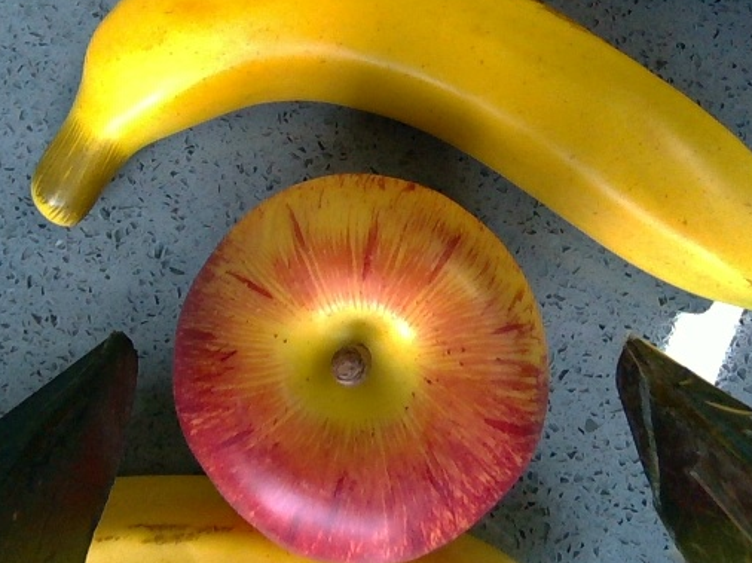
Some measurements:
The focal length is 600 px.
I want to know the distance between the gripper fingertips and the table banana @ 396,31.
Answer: 0.078 meters
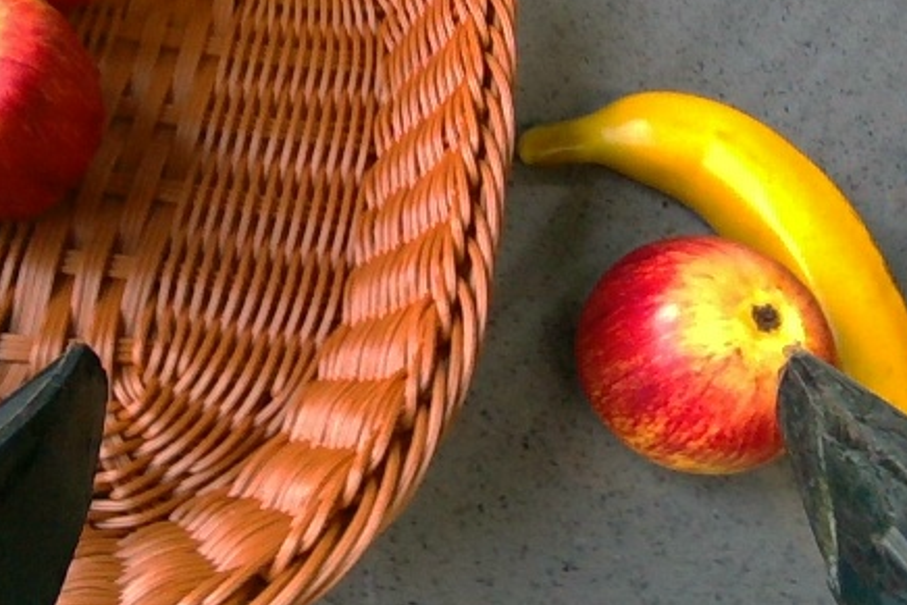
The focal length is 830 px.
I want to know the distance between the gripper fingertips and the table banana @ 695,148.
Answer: 0.234 meters
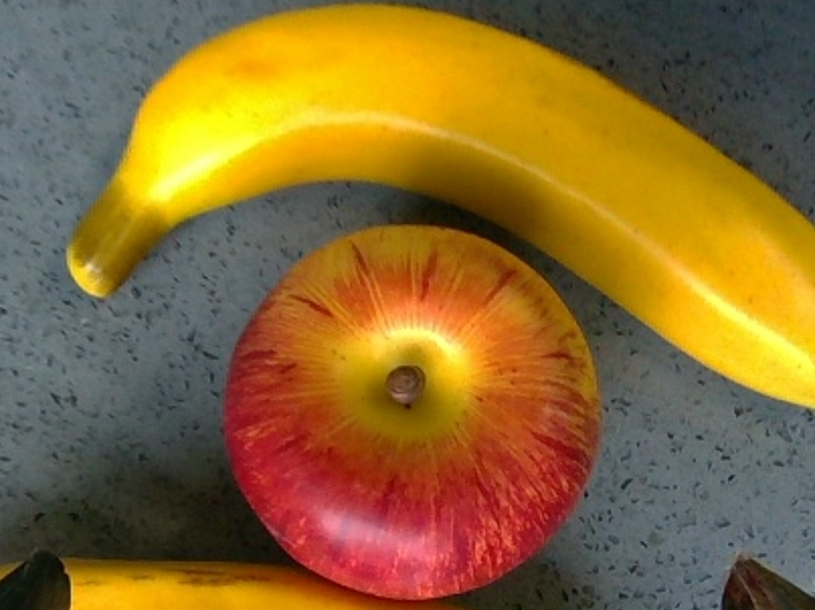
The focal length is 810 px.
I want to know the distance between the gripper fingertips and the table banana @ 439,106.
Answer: 0.128 meters
